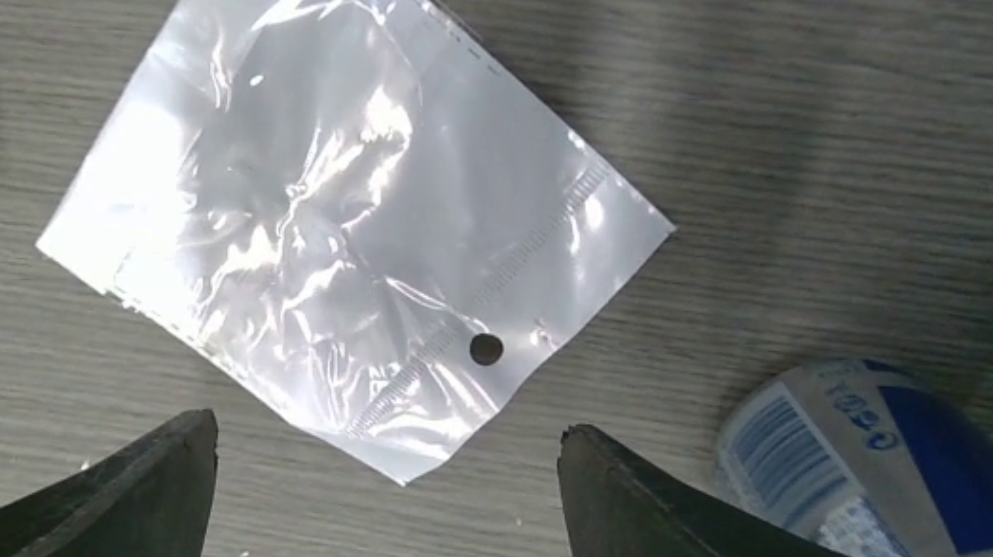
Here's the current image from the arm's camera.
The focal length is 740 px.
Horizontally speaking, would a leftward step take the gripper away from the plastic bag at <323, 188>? no
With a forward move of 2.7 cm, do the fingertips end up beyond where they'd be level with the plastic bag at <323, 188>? no
